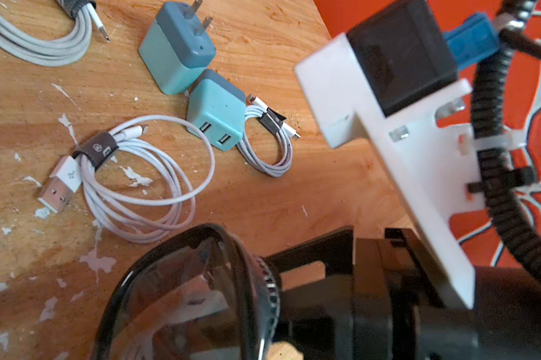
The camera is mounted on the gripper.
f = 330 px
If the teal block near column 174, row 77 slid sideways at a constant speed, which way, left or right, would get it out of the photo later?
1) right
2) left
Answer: 1) right
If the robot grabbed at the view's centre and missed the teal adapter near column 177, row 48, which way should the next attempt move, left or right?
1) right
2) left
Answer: 2) left
